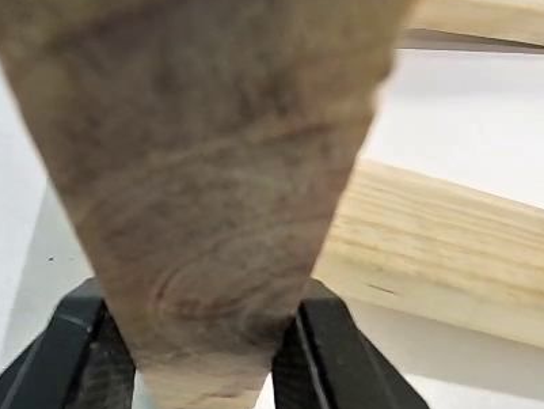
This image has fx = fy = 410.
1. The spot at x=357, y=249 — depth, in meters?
Approximately 0.113 m
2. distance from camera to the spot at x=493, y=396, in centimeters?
Approximately 11.8 cm
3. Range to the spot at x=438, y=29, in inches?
Approximately 9.6 in
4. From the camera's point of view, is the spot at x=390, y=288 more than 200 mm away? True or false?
False
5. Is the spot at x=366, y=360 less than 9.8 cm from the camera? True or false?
True
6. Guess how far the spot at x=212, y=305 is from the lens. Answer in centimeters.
Approximately 6.2 cm
